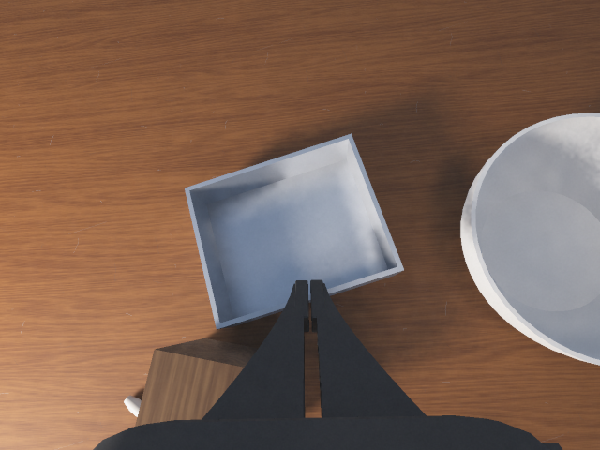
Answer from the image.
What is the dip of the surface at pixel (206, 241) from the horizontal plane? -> ~90 degrees.
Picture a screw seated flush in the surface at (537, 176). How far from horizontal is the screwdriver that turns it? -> ~43 degrees.
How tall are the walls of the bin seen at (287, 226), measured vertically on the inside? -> ~3.2 cm.
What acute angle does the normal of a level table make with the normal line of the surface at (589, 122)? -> ~88 degrees.
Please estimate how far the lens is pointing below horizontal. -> ~75 degrees.
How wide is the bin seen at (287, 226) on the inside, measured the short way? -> ~9.2 cm.
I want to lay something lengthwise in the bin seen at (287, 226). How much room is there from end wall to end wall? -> ~11.6 cm.
